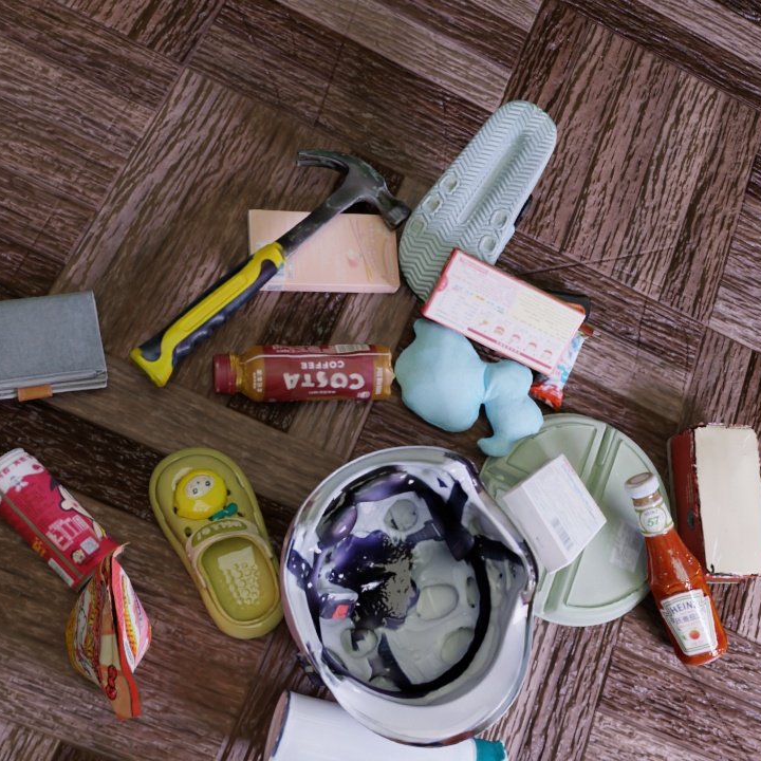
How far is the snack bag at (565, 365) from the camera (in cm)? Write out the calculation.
Edges: (586, 324), (550, 407)
Physical span across the line of sight ~ 10.0 cm
Span in the image = sqrt((586 - 550)**2 + (407 - 324)**2) = 90 px
Focal length ~ 970 px
Distance = focal length * physical span / span in the image = 970 * 10.0 / 90 = 107.8 cm
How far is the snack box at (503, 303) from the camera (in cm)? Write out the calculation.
Edges: (437, 281), (568, 346)
Physical span across the line of sight ~ 15.3 cm
Span in the image = sqrt((568 - 437)**2 + (346 - 281)**2) = 146 px
Distance = focal length * physical span / span in the image = 970 * 15.3 / 146 = 101.7 cm
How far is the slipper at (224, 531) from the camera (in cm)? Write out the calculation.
Edges: (178, 451), (268, 633)
Physical span across the line of sight ~ 18.7 cm
Span in the image = sqrt((268 - 178)**2 + (633 - 451)**2) = 203 px
Distance = focal length * physical span / span in the image = 970 * 18.7 / 203 = 89.4 cm
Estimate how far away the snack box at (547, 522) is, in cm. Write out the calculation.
Edges: (528, 476), (579, 554)
Physical span across the line of sight ~ 9.1 cm
Span in the image = sqrt((579 - 528)**2 + (554 - 476)**2) = 93 px
Distance = focal length * physical span / span in the image = 970 * 9.1 / 93 = 94.9 cm
